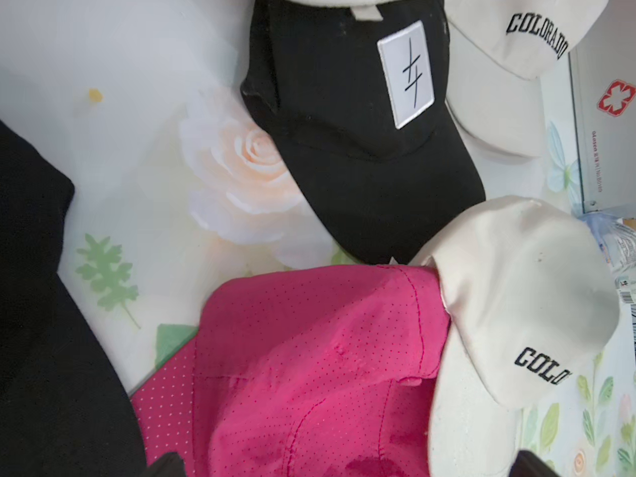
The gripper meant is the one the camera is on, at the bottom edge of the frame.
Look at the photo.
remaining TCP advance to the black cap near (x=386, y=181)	184 millimetres
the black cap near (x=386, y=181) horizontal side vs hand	Right
